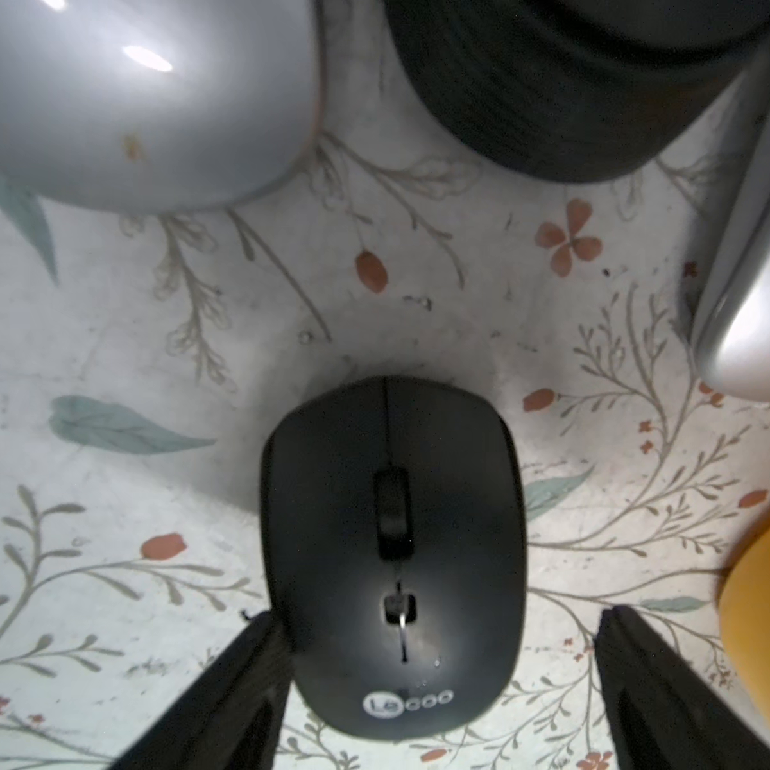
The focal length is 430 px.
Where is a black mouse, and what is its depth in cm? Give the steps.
Location: (391, 485)
Endpoints: (376, 378), (415, 737)
Apparent span = sqrt((415 - 376)**2 + (737 - 378)**2) = 361 px
Real span ~ 7.3 cm
Distance = focal length * real span / apparent span = 430 * 7.3 / 361 = 8.7 cm
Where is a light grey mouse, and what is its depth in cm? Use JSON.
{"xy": [130, 105], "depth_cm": 5.7}
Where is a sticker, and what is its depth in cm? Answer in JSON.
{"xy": [383, 704], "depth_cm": 8.8}
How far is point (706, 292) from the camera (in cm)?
9.1
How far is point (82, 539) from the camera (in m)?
0.10
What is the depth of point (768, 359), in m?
0.09
